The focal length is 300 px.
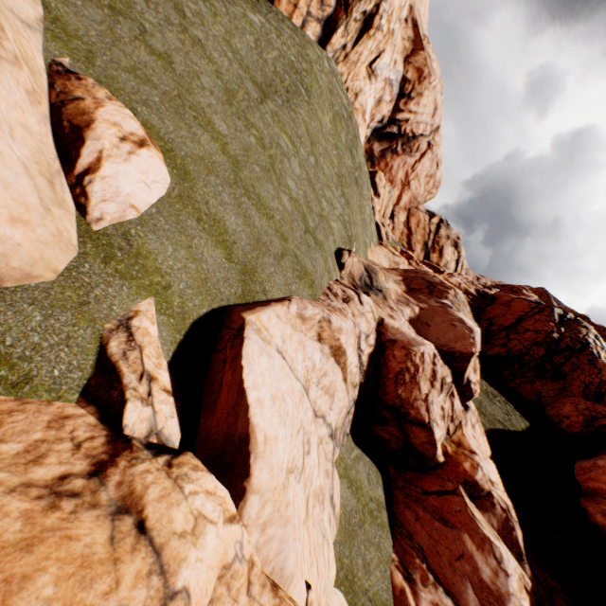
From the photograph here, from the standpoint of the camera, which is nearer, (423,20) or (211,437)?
(211,437)

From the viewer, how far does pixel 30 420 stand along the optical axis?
3752mm

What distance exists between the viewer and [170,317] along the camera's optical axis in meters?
6.50

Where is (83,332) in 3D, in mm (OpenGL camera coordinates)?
(-3566, -485, -4930)

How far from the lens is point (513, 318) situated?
117ft

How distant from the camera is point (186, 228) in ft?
25.5

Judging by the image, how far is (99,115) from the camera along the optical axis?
6727mm

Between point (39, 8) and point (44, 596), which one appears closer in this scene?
point (44, 596)

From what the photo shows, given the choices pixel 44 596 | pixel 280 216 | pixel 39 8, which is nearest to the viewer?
pixel 44 596

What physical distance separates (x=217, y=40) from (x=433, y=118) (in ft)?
152

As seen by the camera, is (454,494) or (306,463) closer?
(306,463)

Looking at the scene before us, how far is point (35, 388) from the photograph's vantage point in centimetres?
418

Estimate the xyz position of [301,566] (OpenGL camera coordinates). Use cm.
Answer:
(-3, -550, -632)

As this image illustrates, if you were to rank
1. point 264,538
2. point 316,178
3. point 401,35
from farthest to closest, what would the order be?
point 401,35 > point 316,178 > point 264,538

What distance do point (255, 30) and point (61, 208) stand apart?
18058mm

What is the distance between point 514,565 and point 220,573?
13.9 metres

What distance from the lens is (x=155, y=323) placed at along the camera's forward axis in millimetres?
6078

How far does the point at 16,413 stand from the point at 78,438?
0.80m

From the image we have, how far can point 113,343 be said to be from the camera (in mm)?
5074

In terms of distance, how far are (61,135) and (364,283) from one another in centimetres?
1487

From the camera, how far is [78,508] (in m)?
3.05

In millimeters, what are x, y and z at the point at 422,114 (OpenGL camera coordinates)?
(18320, 28892, -46344)

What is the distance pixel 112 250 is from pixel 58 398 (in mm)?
2870
